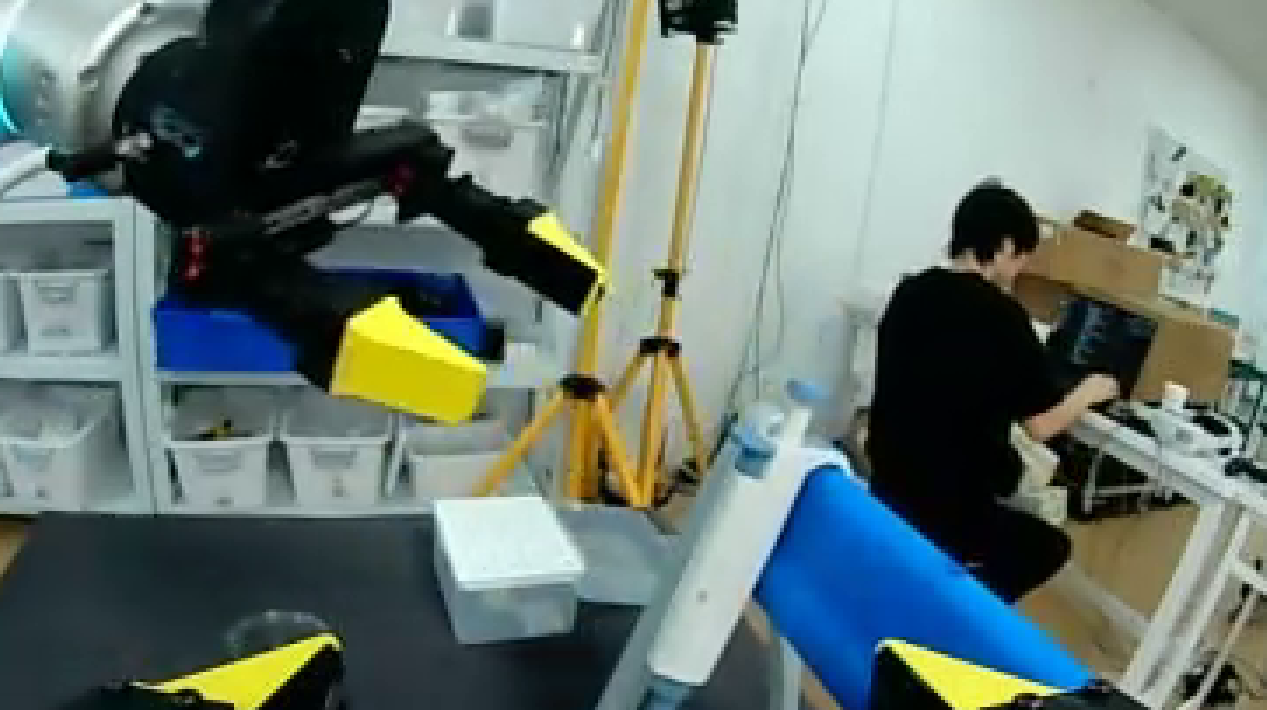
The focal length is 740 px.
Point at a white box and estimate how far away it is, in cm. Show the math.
Location: (509, 568)
Opposite edges: (439, 574), (583, 564)
Size in the image = √((583 − 439)² + (574 − 564)²) = 144 px
True size ≈ 11.4 cm
Distance from the camera = focal length × true size ÷ size in the image = 740 × 11.4 ÷ 144 = 58.6 cm
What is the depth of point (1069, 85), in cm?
284.1
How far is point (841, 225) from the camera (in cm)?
269.1
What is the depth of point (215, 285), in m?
0.192
